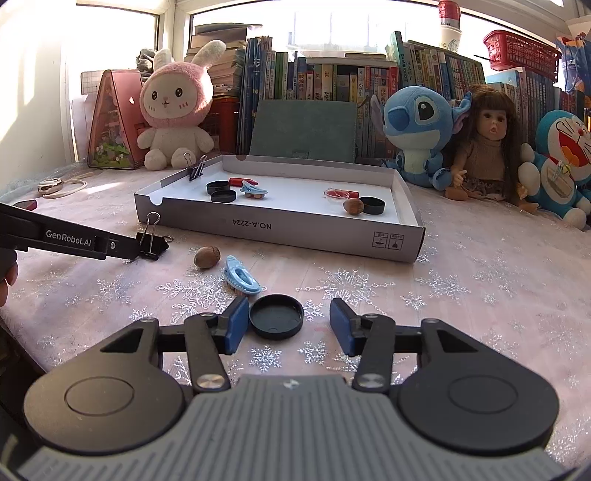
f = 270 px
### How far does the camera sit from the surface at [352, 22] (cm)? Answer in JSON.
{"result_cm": 65.9}

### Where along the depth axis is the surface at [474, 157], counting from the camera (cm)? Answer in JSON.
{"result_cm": 41.8}

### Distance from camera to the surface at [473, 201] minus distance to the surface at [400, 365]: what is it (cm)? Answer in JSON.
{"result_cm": 26.8}

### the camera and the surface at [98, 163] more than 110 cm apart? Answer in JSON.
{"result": false}

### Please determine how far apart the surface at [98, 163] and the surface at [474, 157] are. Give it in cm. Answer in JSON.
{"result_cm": 84.0}

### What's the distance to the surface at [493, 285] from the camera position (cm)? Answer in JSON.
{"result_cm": 19.7}

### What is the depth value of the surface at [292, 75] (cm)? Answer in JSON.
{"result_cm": 55.4}

